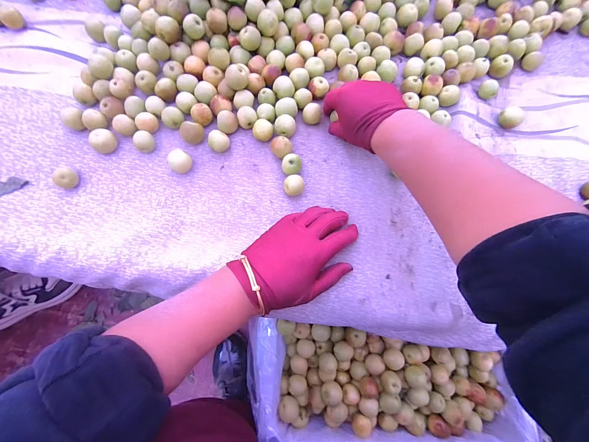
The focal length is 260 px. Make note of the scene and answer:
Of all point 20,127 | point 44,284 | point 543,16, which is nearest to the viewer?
point 20,127

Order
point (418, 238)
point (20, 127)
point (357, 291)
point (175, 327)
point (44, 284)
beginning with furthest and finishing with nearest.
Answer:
point (44, 284) > point (20, 127) > point (418, 238) > point (357, 291) > point (175, 327)

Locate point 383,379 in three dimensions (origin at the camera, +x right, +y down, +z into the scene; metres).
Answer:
(0.138, 0.245, 0.399)

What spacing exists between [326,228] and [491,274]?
15.8 centimetres

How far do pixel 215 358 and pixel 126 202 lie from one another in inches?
16.22

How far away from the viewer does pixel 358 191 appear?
35.6 centimetres

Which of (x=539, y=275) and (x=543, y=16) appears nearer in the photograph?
(x=539, y=275)

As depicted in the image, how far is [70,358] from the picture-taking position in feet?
0.59

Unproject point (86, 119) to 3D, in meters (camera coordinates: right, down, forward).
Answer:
(-0.292, -0.143, 0.363)

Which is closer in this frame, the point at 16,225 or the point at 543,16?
the point at 16,225

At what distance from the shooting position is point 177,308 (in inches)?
9.17

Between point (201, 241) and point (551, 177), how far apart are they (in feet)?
1.68

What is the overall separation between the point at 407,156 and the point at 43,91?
0.54 metres

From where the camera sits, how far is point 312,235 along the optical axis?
28.7 centimetres

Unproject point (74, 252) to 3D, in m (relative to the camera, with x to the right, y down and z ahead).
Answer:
(-0.268, 0.039, 0.314)

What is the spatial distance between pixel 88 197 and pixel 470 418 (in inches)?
26.69

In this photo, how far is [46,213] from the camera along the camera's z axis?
0.34 metres

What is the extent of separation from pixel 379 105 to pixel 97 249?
1.233 ft

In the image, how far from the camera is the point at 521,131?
404 mm

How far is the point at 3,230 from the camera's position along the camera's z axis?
1.060 ft

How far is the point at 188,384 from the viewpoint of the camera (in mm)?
601

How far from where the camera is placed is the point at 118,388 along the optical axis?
0.18m

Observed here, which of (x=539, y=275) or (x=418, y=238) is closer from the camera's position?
(x=539, y=275)
